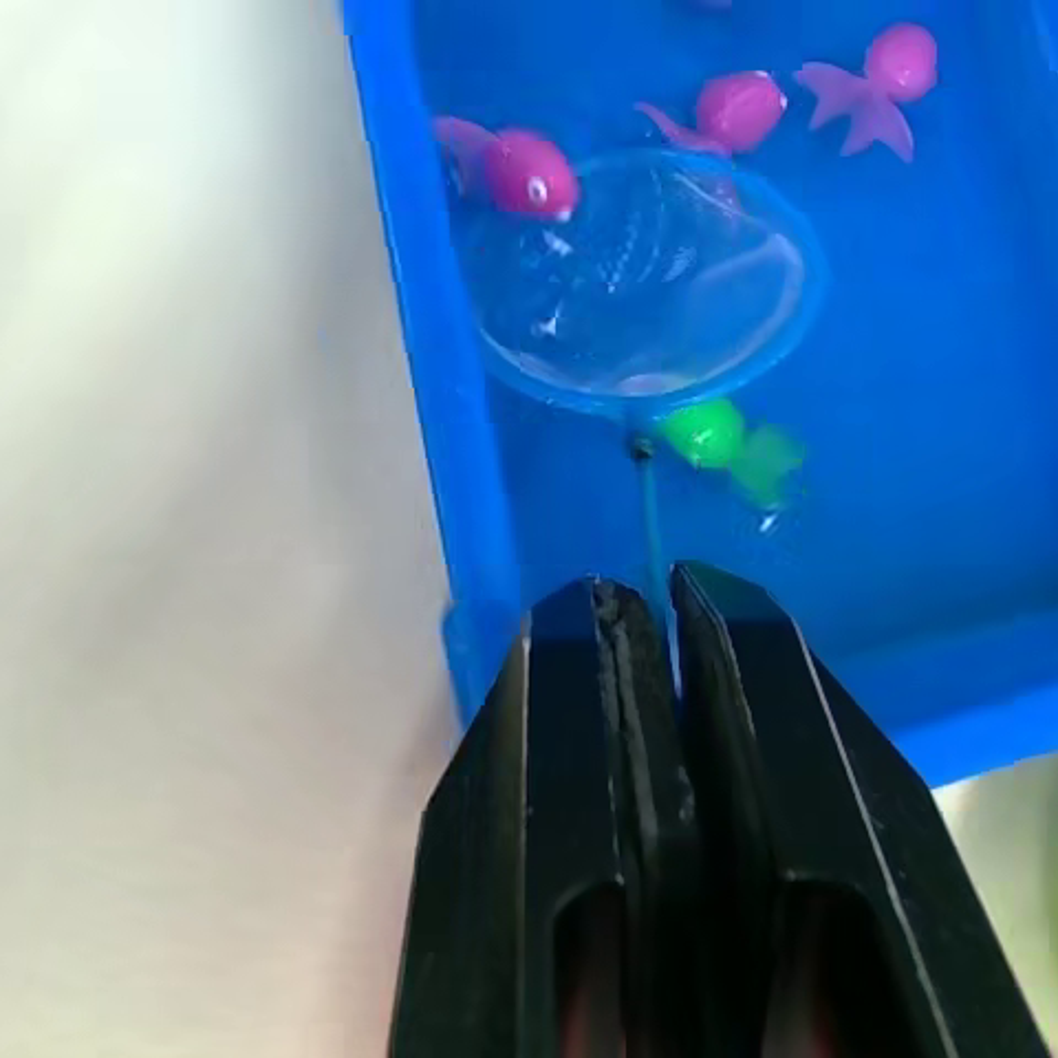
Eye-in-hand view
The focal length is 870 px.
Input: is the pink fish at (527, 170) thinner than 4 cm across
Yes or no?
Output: Yes.
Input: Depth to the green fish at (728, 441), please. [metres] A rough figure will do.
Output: 0.18 m.
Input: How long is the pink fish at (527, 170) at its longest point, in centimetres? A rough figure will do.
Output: About 3 cm.
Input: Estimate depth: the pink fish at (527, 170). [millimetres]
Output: I'd estimate 182 mm.
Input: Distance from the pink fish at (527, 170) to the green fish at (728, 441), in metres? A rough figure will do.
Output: My estimate is 0.07 m.
